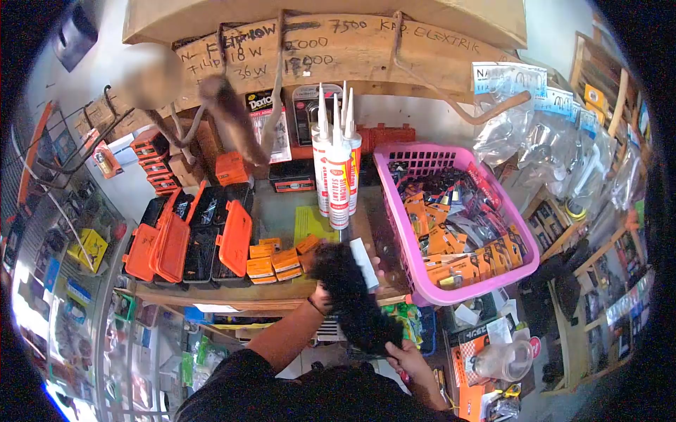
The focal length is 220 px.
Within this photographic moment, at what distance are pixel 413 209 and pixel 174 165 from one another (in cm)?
62.6

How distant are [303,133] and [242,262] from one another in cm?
37.7

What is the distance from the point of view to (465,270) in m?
0.333

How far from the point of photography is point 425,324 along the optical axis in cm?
73.6

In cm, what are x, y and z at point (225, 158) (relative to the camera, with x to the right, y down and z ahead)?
(-29.0, -15.7, 54.0)

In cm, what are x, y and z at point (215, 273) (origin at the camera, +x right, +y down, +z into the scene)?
(-24.9, 12.8, 41.4)

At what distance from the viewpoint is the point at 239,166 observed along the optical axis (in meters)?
0.554

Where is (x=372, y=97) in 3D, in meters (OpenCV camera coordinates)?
(0.119, -0.329, 0.534)

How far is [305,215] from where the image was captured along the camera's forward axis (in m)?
0.757

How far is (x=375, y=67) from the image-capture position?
0.630ft

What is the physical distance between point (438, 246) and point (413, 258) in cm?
10.6

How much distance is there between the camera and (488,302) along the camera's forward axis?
69.5cm

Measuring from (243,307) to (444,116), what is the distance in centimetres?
76.8

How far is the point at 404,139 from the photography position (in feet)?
2.005

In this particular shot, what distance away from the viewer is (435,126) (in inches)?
22.97

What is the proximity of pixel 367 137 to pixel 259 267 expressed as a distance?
0.469m

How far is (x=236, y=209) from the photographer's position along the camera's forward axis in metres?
0.412
